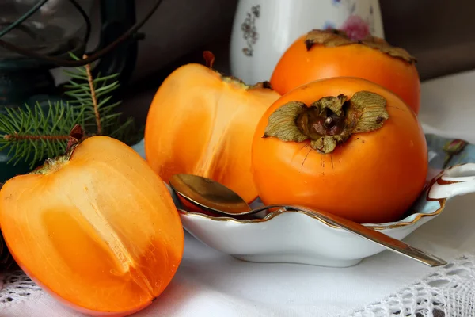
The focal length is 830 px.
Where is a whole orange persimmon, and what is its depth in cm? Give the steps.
Pixel: (340, 151)
Opposite edges: (253, 140), (426, 161)
Span in the image = sqrt((426 - 253)^2 + (161 - 140)^2) = 174 px
True span ≈ 7.6 cm
Depth = focal length * true span / span in the image = 830 * 7.6 / 174 = 36.3 cm
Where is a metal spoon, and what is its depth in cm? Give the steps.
Pixel: (238, 207)
Opposite edges: (169, 183), (445, 261)
Span in the image = sqrt((445 - 169)^2 + (261 - 183)^2) = 287 px
True span ≈ 13.4 cm
Depth = focal length * true span / span in the image = 830 * 13.4 / 287 = 38.8 cm
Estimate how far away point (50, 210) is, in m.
0.340
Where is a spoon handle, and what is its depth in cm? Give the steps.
Pixel: (370, 236)
Opposite edges: (266, 206), (445, 263)
Span in the image = sqrt((445 - 266)^2 + (263 - 206)^2) = 188 px
True span ≈ 7.7 cm
Depth = focal length * true span / span in the image = 830 * 7.7 / 188 = 34.0 cm
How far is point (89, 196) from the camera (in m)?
0.344
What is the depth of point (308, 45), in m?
0.450
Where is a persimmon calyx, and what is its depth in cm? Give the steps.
Pixel: (328, 120)
Opposite edges: (265, 129), (385, 110)
Span in the image = sqrt((385 - 265)^2 + (129 - 110)^2) = 121 px
True span ≈ 5.4 cm
Depth = focal length * true span / span in the image = 830 * 5.4 / 121 = 37.0 cm
